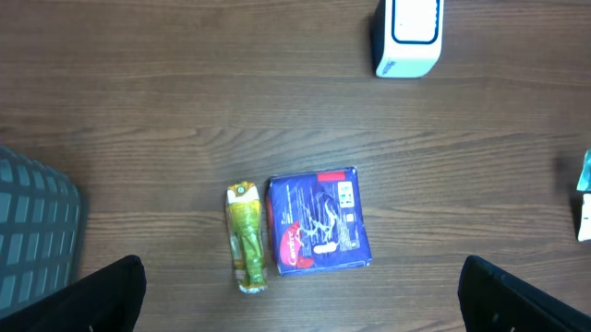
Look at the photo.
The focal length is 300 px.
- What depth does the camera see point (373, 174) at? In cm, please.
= 46.0
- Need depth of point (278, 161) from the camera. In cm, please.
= 45.0
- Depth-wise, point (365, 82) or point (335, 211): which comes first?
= point (335, 211)
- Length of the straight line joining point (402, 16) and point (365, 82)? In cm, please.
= 10.7
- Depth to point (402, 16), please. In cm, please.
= 43.2
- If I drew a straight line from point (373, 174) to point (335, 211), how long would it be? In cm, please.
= 11.1
